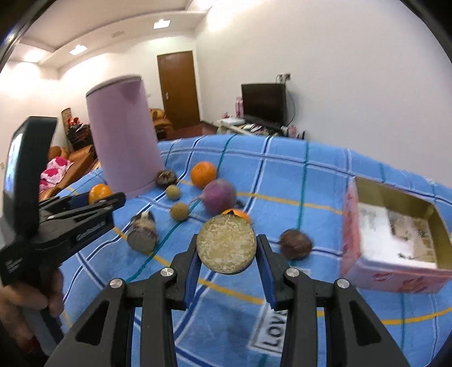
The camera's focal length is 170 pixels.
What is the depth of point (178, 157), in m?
0.383
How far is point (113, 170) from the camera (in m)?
0.276
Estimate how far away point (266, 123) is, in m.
1.740
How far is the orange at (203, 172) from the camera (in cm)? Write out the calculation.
True span ≈ 4.9 cm
Opposite edges: (192, 182), (214, 164)
Apparent span = √((214 - 192)² + (182 - 164)²) = 28 px
Distance from the camera = focal length · true span / apparent span = 170 · 4.9 / 28 = 29.8 cm
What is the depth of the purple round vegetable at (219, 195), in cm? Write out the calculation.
True span ≈ 4.7 cm
Opposite edges: (203, 203), (235, 188)
Apparent span = √((235 - 203)² + (203 - 188)²) = 35 px
Distance from the camera = focal length · true span / apparent span = 170 · 4.7 / 35 = 22.8 cm
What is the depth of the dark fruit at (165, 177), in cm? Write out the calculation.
True span ≈ 4.3 cm
Opposite edges: (154, 183), (175, 174)
Apparent span = √((175 - 154)² + (183 - 174)²) = 23 px
Distance from the camera = focal length · true span / apparent span = 170 · 4.3 / 23 = 31.8 cm
